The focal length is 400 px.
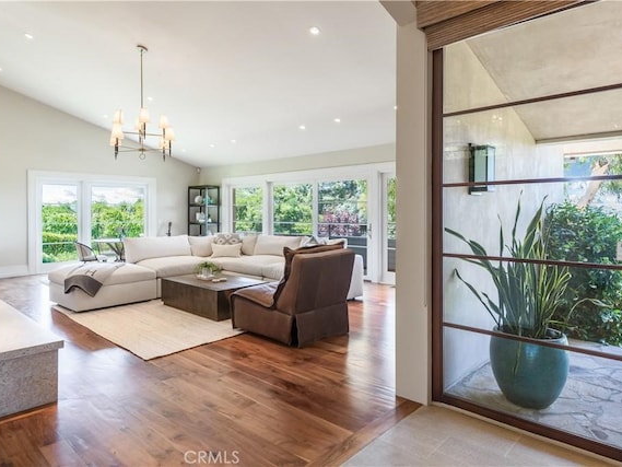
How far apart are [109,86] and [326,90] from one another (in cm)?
370

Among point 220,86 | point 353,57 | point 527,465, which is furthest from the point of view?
point 220,86

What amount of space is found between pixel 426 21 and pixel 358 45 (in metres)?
1.84

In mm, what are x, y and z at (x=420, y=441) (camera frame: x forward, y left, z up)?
(2117, -582, -1104)

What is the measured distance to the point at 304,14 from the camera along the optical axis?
12.4 feet

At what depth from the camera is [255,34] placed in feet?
14.0

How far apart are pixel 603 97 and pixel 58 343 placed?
347 centimetres

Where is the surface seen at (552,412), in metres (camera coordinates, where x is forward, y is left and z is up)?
(2.19, -1.34, -1.00)

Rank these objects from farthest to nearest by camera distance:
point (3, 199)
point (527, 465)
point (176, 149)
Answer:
point (176, 149), point (3, 199), point (527, 465)

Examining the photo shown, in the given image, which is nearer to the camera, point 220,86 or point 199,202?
point 220,86

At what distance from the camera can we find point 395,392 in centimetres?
269

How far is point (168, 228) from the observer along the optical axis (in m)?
10.1

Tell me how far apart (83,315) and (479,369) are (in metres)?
4.36

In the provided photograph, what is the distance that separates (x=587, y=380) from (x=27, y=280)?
8370 millimetres

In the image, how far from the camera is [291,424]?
2.31 m

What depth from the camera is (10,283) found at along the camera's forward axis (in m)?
6.99

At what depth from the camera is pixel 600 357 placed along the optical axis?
2.02 m

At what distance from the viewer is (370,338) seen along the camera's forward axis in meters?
3.90

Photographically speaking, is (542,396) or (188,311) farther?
(188,311)

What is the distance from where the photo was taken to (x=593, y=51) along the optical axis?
2.06 metres

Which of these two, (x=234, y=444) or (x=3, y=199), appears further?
(x=3, y=199)

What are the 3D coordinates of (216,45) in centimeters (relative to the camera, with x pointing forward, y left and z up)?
(462, 107, 215)

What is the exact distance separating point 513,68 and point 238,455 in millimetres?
2648
